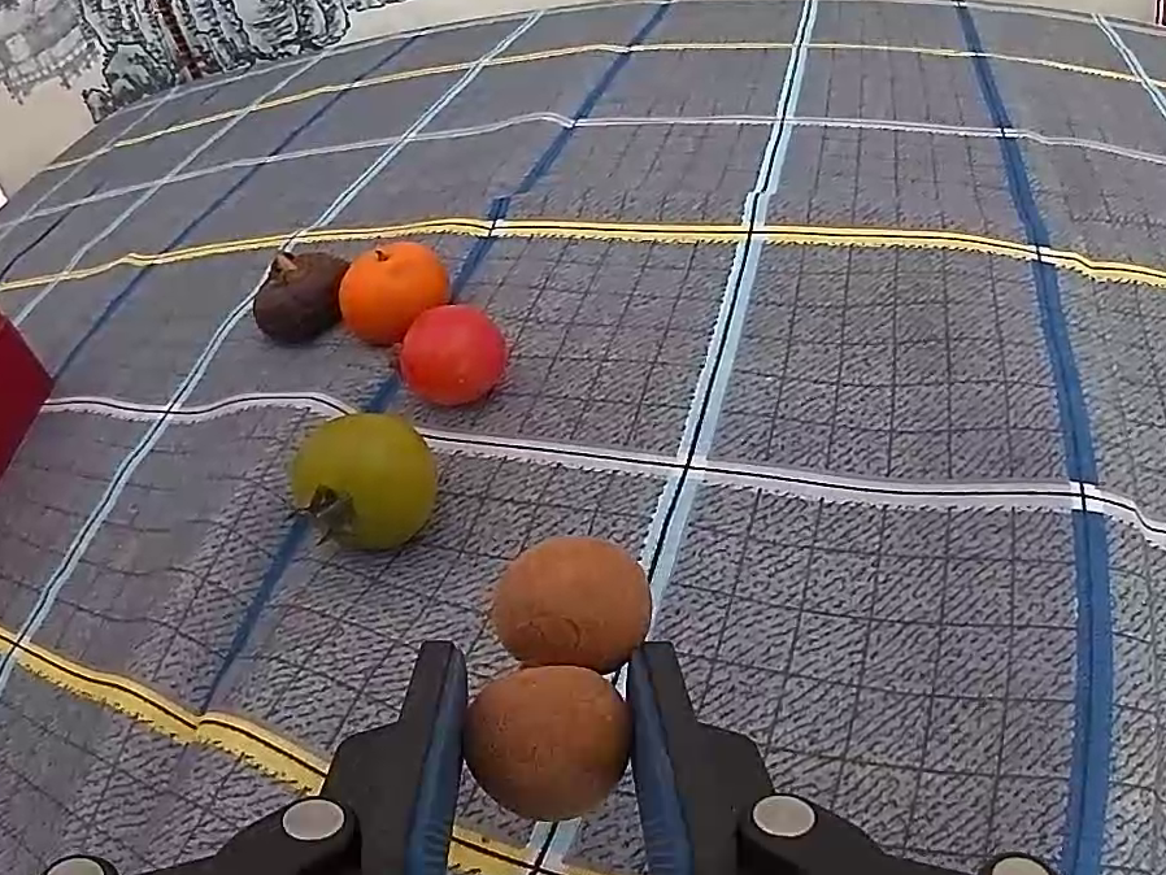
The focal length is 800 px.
If the photo were a map with north at the top, would the red tomato-like fruit at [456, 355] be south of the brown round fruit at [547, 740]?
Answer: No.
A curtain is raised over the photo from its bottom edge. Which of the red tomato-like fruit at [456, 355] or the brown round fruit at [547, 740] gets covered first?
Answer: The brown round fruit.
Suppose a depth-based mist overlay is applied to the picture. Which of the brown round fruit at [547, 740] or the tangerine at [395, 292] would be hidden more by the mist?
Answer: The tangerine.
Turning the photo upside down by spinning it 180 degrees, on which side would the tangerine at [395, 292] appear, left or right?
Answer: Right.
Which side edge, left or right, could the dark fruit at [300, 292] reach with the shorter sideways trip?
Answer: Left.
Sorting objects by depth in ascending order, with depth measured from the camera, which comes last, the green fruit at [365, 480] or the dark fruit at [300, 292]?
Answer: The dark fruit.
